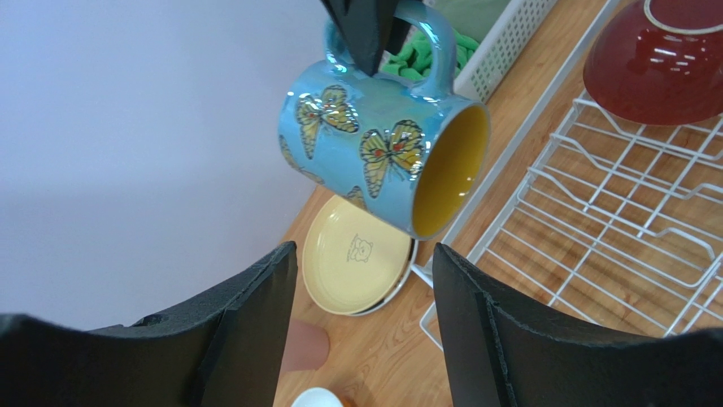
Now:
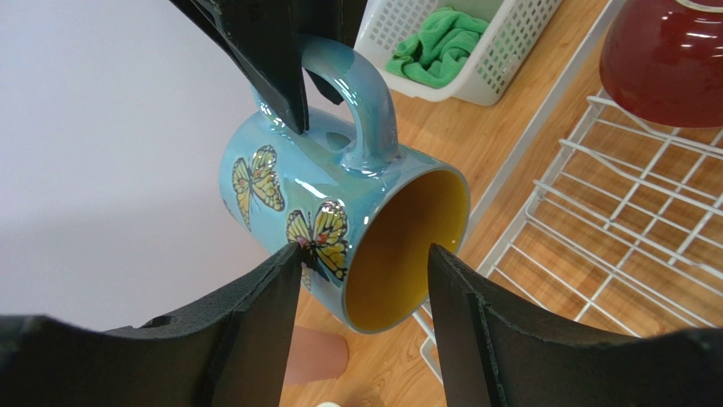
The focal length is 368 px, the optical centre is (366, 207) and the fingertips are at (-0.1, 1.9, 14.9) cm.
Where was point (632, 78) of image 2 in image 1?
[609, 84]
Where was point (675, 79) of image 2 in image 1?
[643, 86]
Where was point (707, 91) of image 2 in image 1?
[667, 99]
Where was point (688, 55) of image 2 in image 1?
[654, 67]
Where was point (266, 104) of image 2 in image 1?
[335, 54]
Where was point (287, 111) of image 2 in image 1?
[372, 53]
